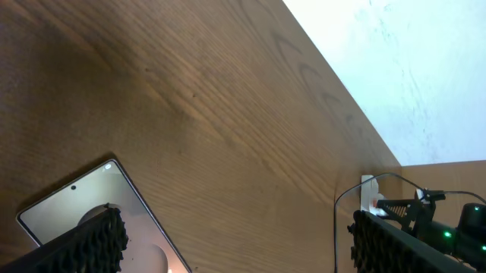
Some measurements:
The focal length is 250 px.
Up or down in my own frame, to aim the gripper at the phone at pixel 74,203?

down

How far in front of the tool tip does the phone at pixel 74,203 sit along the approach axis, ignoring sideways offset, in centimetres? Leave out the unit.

8.6

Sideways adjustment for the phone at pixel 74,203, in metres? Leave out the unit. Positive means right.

-0.141

